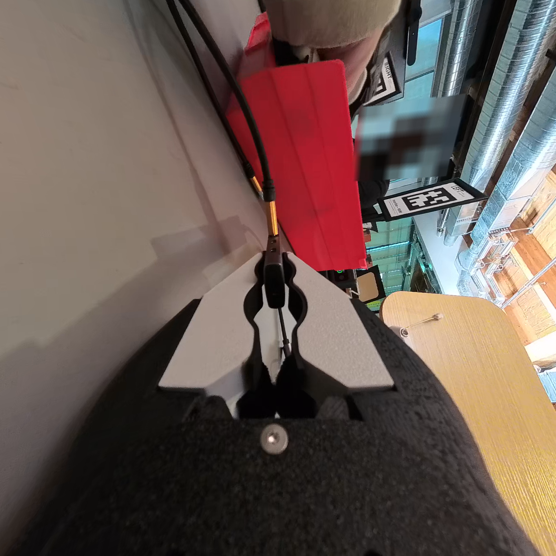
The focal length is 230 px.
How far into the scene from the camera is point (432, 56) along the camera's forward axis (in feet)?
13.373

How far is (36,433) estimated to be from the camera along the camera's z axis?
0.195ft

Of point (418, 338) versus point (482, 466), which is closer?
point (482, 466)

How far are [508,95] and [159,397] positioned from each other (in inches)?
170.72

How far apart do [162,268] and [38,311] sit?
0.158 feet

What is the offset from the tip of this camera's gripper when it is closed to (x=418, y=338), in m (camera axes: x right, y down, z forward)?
(0.211, 0.106, 0.196)

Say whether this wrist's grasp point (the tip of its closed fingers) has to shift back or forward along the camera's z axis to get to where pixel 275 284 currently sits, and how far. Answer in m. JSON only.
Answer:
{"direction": "back", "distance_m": 0.048}

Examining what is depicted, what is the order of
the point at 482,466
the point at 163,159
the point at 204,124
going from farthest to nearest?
the point at 204,124
the point at 163,159
the point at 482,466

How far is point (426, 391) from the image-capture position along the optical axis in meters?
0.062

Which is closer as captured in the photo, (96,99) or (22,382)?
(22,382)

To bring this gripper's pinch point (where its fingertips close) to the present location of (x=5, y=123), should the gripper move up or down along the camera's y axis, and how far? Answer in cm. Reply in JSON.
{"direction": "up", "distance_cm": 2.8}

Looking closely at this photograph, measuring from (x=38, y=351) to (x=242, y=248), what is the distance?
14.4 cm

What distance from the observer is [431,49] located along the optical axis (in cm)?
398.9

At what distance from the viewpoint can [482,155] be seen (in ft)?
10.923

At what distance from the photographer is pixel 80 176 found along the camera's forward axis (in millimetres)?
81

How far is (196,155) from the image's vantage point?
15.4 cm

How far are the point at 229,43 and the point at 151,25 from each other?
168mm

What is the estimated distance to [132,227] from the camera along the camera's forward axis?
0.320 feet

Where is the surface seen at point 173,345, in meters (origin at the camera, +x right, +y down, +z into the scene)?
(-0.034, 0.022, 0.075)

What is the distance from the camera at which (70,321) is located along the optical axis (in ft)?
0.233

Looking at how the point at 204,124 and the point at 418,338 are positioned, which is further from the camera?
the point at 418,338

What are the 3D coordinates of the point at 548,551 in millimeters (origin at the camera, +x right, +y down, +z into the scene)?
(294, 297, 253)

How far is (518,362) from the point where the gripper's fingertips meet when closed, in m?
0.445

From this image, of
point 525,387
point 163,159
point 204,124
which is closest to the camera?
point 163,159

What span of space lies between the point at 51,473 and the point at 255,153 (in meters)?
0.245

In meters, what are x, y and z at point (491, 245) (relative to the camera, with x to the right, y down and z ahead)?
(3.407, -0.520, 3.727)

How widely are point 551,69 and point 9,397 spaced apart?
15.152 feet
